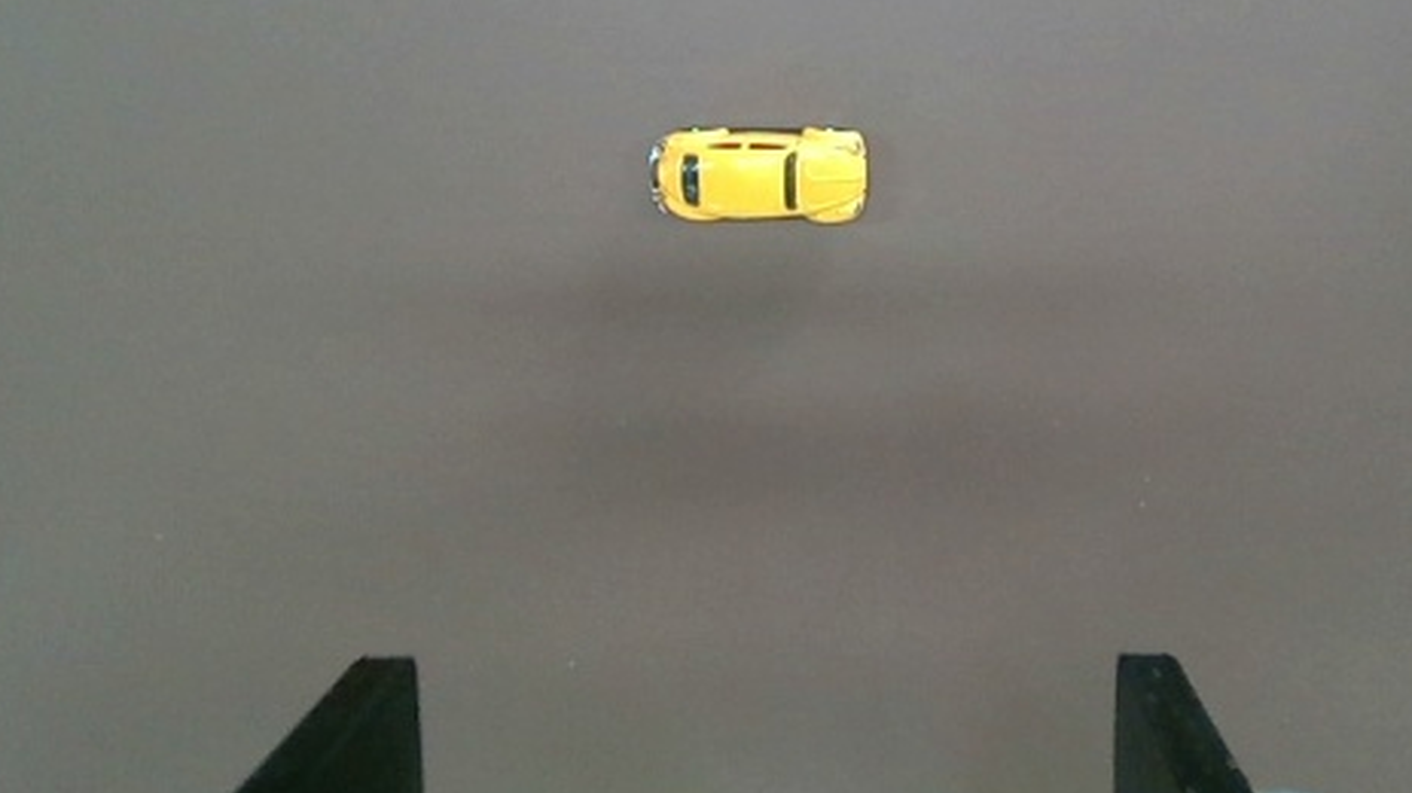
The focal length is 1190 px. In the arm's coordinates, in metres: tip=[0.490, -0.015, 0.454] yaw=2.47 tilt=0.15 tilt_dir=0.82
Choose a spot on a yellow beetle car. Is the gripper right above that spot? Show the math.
Yellow beetle car: at (718, 175)
Where the gripper would land: (834, 140)
Gap right in the image ≈ -0.057 m
Gap up in the image ≈ -0.015 m
Image right, in the arm's axes = (cos(yaw), sin(yaw)) = (cos(2.47), sin(2.47)) = (-0.783, 0.622)
Image up, in the arm's axes = (-sin(yaw), cos(yaw)) = (-0.622, -0.783)
Move = gap right × image right + gap up × image up = -0.057 × (-0.783, 0.622) + (-0.015) × (-0.622, -0.783) = (0.054, -0.024) m
New position = tip + move = (0.490, -0.015) + (0.054, -0.024) = (0.544, -0.039) m
Length of the move = √(0.054² + (-0.024)²) = 0.059 m
Lined up (within 0.02 m)? 0.059 ≥ 0.02, so no
